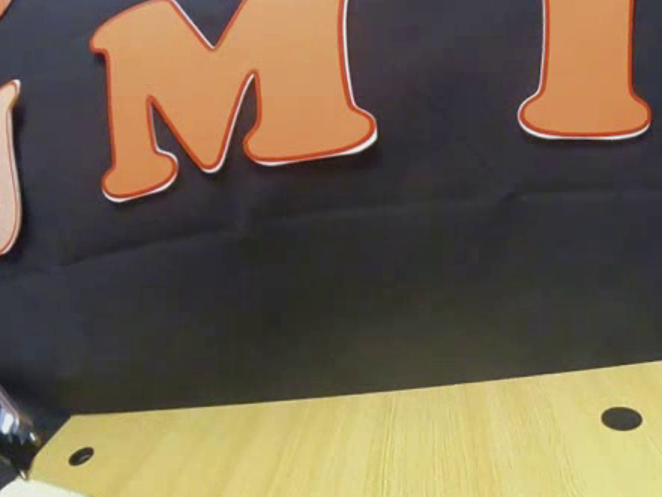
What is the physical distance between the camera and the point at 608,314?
543 mm

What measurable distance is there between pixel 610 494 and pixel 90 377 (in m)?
0.778

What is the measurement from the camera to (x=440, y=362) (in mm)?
611

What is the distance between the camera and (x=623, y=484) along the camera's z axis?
348 mm

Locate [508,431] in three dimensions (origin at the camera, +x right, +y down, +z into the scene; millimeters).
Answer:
(200, 240, 490)

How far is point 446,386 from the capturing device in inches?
24.56

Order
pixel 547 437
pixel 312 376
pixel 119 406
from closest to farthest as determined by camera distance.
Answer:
pixel 547 437 < pixel 312 376 < pixel 119 406

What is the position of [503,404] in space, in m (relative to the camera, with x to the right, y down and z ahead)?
(0.215, 0.224, 0.550)

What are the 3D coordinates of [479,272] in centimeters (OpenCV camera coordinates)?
(17.8, 3.1, 55.8)

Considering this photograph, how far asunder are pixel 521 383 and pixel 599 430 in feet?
0.494

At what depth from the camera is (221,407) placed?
711 millimetres

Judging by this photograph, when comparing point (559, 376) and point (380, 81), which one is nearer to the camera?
point (380, 81)

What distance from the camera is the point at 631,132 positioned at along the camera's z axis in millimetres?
468

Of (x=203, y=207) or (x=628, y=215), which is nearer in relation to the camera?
(x=628, y=215)

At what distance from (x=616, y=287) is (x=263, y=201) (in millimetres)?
455

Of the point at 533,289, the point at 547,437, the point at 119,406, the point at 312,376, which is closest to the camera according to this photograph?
the point at 547,437

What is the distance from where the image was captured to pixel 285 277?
60.5 cm

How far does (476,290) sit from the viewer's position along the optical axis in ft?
1.858

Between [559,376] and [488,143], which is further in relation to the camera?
[559,376]

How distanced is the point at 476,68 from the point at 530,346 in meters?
0.406

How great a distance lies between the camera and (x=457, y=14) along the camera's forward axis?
0.470 meters

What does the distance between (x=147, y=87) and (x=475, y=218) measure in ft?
1.496

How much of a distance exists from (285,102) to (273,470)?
0.480 meters
